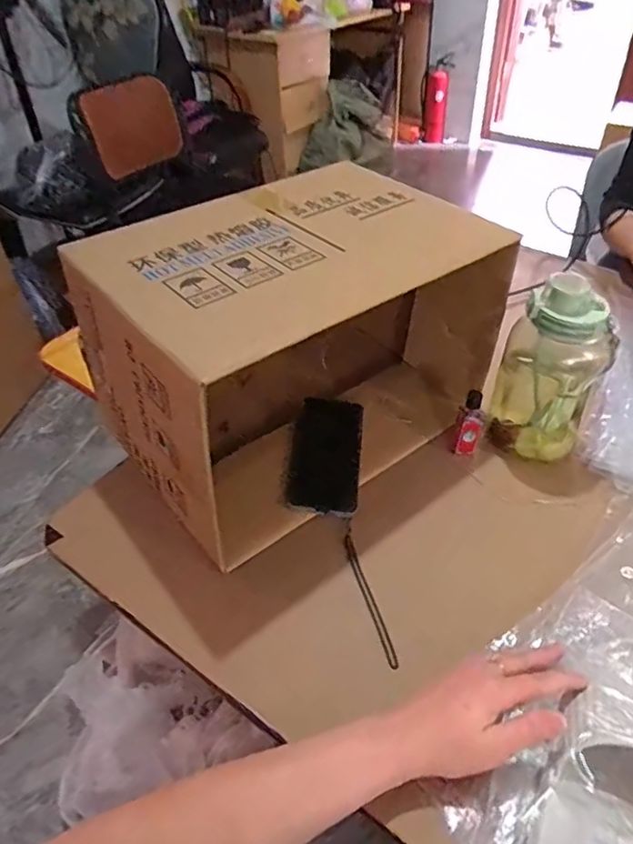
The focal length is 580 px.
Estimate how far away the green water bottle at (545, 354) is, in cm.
65.3
